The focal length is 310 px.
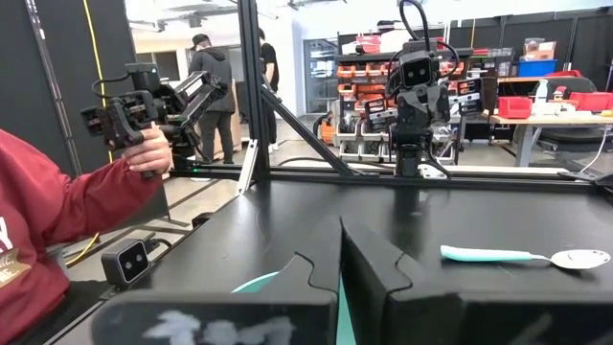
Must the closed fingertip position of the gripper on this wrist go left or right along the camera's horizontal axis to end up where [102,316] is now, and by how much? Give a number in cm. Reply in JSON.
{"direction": "left", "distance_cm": 3.4}

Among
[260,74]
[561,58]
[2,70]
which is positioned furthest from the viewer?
[561,58]

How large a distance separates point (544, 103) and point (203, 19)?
4.403 metres

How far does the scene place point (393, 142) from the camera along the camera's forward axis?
70.9 centimetres

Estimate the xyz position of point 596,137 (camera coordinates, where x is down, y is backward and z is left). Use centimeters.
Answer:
(-31.9, -267.4, -251.4)

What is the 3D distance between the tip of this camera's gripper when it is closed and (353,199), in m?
0.536

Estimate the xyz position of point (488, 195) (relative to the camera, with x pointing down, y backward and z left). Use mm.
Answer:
(43, -627, -367)

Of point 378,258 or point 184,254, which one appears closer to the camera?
point 378,258

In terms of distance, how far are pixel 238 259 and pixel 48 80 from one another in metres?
1.986

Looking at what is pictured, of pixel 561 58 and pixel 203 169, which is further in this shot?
pixel 561 58

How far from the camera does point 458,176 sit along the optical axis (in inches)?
28.21

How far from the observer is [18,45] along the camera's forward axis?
63.97 inches

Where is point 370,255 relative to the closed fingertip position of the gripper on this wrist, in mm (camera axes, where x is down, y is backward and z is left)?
(1, 37, -4)

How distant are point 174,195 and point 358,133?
181.3cm

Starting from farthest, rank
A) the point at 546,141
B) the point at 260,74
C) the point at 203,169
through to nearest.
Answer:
1. the point at 546,141
2. the point at 203,169
3. the point at 260,74

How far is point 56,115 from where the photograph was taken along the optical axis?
1.783m

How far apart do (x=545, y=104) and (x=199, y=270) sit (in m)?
2.445

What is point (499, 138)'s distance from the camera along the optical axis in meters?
3.758

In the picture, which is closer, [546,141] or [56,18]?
[56,18]

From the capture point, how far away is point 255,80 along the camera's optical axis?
28.56 inches

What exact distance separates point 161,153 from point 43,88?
1799 millimetres

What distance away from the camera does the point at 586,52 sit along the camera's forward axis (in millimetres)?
3405

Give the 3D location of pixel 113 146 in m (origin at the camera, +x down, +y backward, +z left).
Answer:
(-0.043, -0.469, 0.296)

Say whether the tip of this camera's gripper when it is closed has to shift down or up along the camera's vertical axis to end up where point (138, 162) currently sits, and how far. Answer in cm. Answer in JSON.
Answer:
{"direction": "up", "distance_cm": 3.7}

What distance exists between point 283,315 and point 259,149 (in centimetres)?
75.0

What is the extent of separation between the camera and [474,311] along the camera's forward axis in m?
0.034

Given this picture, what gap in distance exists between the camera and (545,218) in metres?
0.517
